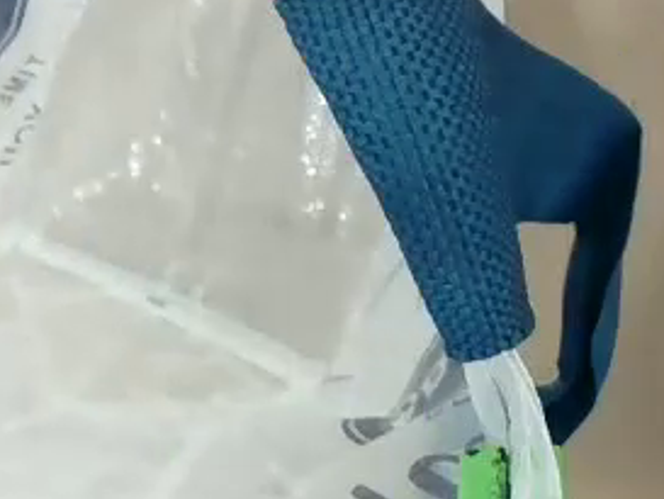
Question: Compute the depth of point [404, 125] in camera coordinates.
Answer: 3.9 inches

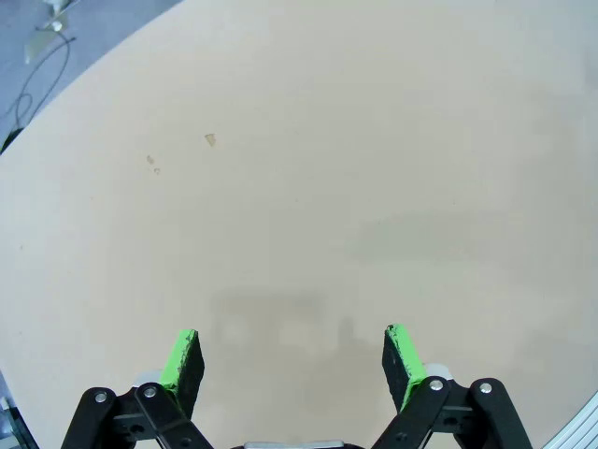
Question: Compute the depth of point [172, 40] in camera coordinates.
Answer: 11.9 inches

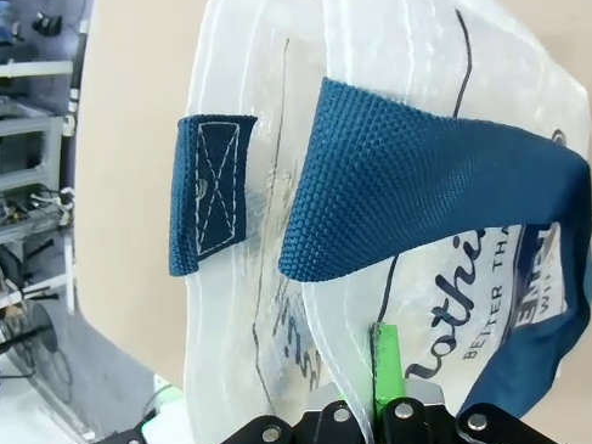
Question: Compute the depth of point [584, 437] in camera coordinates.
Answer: 12.0 inches

